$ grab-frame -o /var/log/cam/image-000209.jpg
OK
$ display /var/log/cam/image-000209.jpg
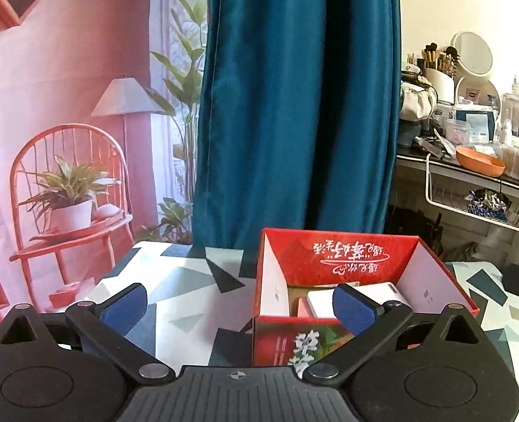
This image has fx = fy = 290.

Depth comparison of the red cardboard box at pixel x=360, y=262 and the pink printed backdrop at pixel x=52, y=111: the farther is the pink printed backdrop.
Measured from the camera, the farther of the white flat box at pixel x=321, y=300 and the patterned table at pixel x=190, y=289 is the patterned table.
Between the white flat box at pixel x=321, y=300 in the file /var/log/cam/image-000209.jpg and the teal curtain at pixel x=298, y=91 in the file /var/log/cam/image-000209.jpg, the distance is 14.6 in.
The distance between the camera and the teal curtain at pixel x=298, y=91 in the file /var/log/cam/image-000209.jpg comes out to 19.6 in.
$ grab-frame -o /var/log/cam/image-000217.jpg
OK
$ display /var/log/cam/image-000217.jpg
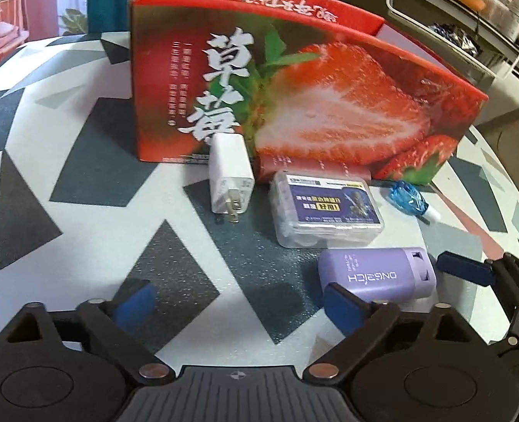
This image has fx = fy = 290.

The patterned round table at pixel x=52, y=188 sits 7.0 in from the camera.
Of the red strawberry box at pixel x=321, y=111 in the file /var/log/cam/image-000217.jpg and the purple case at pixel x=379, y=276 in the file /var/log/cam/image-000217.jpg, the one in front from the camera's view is the purple case.
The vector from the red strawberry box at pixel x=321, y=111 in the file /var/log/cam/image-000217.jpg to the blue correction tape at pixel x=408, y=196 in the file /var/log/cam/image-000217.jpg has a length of 4.7 in.
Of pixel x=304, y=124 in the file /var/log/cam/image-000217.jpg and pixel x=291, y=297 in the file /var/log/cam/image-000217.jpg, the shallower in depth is pixel x=291, y=297 in the file /var/log/cam/image-000217.jpg.
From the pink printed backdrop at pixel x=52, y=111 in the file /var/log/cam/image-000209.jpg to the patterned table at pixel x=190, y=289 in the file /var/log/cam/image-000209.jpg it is 25.1 in.
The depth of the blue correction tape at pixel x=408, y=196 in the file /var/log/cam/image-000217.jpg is 9.6 in.
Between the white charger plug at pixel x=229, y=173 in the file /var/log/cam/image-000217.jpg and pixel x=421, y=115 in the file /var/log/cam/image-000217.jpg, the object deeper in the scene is pixel x=421, y=115 in the file /var/log/cam/image-000217.jpg.
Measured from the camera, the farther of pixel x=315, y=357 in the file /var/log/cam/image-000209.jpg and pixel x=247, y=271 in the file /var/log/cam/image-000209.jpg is pixel x=247, y=271 in the file /var/log/cam/image-000209.jpg.
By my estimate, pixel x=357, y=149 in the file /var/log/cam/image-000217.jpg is 9.1 in from the camera.
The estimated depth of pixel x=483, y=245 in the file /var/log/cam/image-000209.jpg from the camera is 39.7 in.
